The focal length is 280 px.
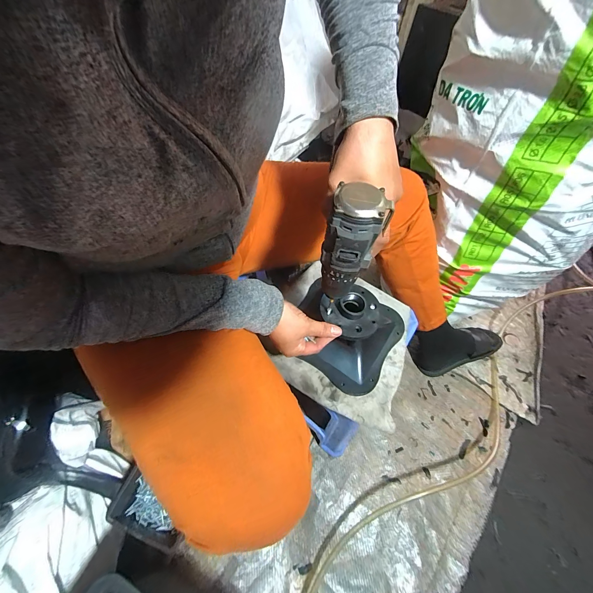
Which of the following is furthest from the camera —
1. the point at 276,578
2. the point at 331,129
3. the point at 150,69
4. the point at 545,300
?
the point at 331,129

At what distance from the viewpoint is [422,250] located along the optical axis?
1.828 ft

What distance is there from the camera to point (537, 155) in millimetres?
418

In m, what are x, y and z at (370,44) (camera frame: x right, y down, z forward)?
(0.070, -0.239, 0.265)

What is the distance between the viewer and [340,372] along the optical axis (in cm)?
44.7

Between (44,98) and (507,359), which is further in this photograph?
(507,359)

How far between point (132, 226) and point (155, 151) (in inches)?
1.92

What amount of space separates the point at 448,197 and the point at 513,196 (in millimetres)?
101

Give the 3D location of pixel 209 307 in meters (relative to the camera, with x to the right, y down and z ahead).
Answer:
(-0.101, 0.013, 0.326)

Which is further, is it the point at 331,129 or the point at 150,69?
the point at 331,129

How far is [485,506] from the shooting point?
0.589 metres

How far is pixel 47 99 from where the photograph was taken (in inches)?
4.53

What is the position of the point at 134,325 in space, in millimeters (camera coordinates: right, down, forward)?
(-170, 31, 294)

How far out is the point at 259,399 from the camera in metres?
0.304

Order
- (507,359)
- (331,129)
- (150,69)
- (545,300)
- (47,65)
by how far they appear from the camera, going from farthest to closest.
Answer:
(331,129), (545,300), (507,359), (150,69), (47,65)

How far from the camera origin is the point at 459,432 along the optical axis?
66.3 centimetres

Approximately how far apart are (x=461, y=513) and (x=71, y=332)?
76.1cm

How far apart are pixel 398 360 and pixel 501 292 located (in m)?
0.397

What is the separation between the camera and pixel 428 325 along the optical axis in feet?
2.169

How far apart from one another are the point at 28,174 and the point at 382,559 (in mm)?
744

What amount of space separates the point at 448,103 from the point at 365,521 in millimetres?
779

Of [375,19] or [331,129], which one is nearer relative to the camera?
[375,19]

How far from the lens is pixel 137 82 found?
16.0 cm
